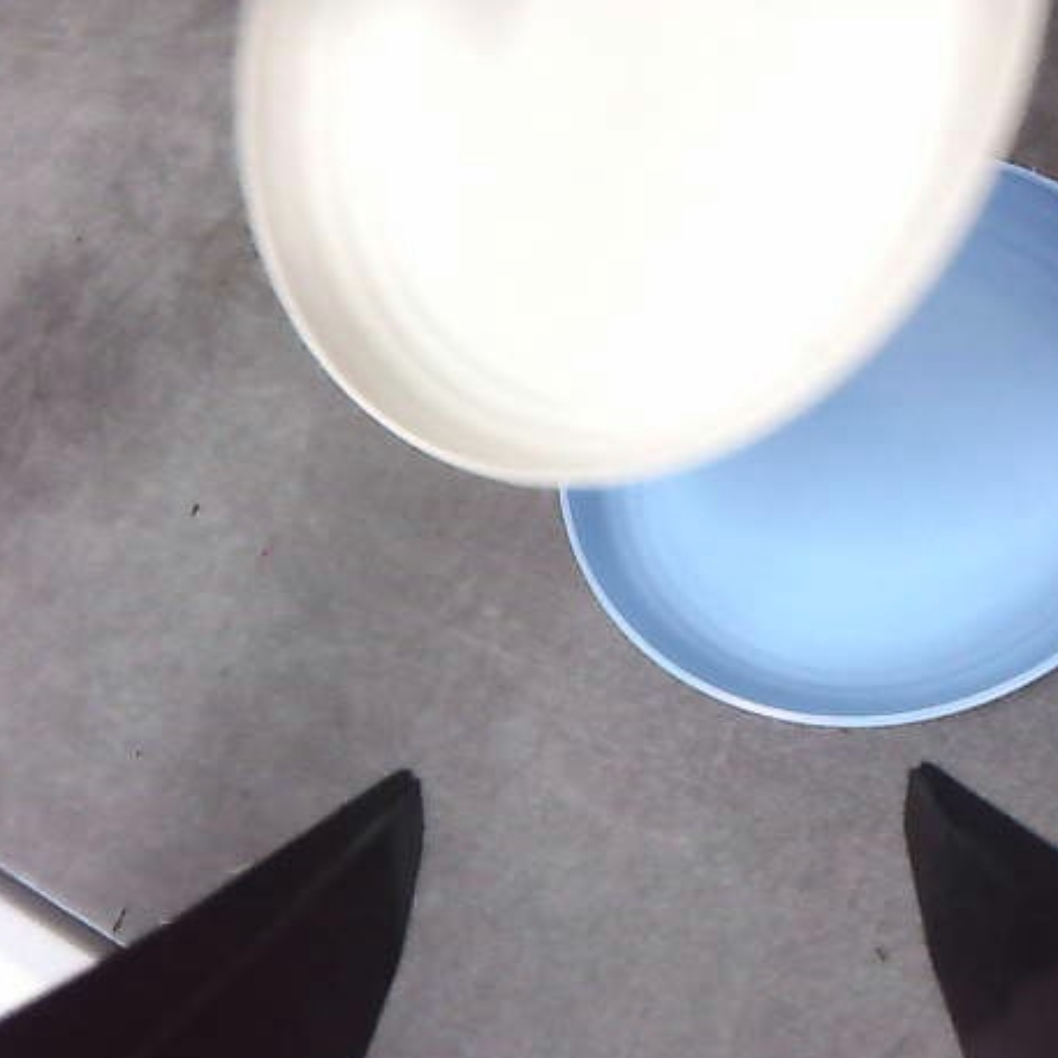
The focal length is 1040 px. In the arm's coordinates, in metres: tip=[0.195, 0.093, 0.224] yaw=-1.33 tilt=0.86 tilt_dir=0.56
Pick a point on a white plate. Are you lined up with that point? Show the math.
White plate: at (584, 237)
Going straight down, the gripper lands at: (901, 942)
Offset right in the picture ≈ -0.054 m
Offset up in the picture ≈ 0.170 m
Picture right, in the arm's axes = (cos(yaw), sin(yaw)) = (cos(-1.33), sin(-1.33)) = (0.238, -0.971)
Picture up, in the arm's axes = (-sin(yaw), cos(yaw)) = (0.971, 0.238)
Move = offset right × picture right + offset up × picture up = -0.054 × (0.238, -0.971) + 0.170 × (0.971, 0.238) = (0.152, 0.093) m
New position = tip + move = (0.195, 0.093) + (0.152, 0.093) = (0.347, 0.186) m
Length of the move = √(0.152² + 0.093²) = 0.178 m
Lined up (within 0.02 m)? 0.178 ≥ 0.02, so no
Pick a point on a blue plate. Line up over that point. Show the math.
Blue plate: at (892, 561)
Going straight down, the gripper lands at: (901, 942)
Offset right in the picture ≈ 0.008 m
Offset up in the picture ≈ 0.113 m
Picture right, in the arm's axes = (cos(yaw), sin(yaw)) = (cos(-1.33), sin(-1.33)) = (0.238, -0.971)
Picture up, in the arm's axes = (-sin(yaw), cos(yaw)) = (0.971, 0.238)
Move = offset right × picture right + offset up × picture up = 0.008 × (0.238, -0.971) + 0.113 × (0.971, 0.238) = (0.112, 0.019) m
New position = tip + move = (0.195, 0.093) + (0.112, 0.019) = (0.307, 0.112) m
Length of the move = √(0.112² + 0.019²) = 0.114 m
Already lined up (within 0.02 m)? 0.114 ≥ 0.02, so no
